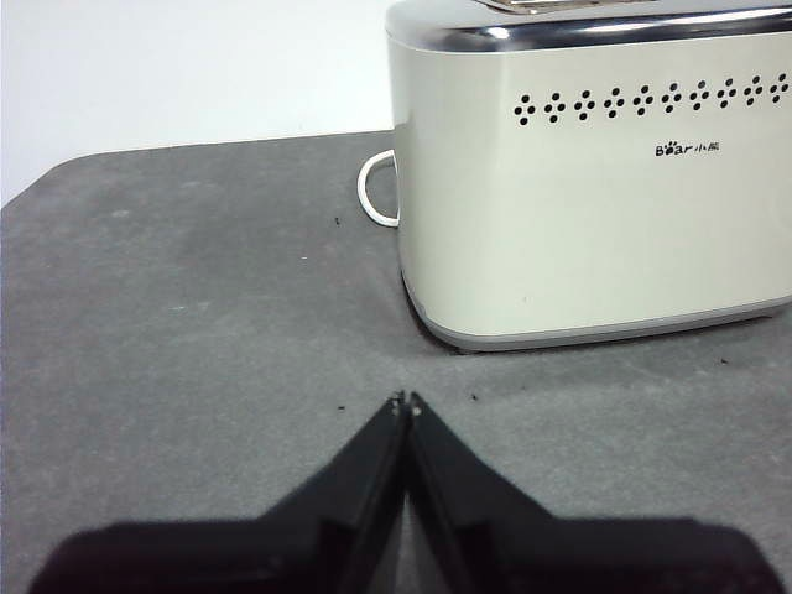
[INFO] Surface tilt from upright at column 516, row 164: 1°
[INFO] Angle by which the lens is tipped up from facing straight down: 57°
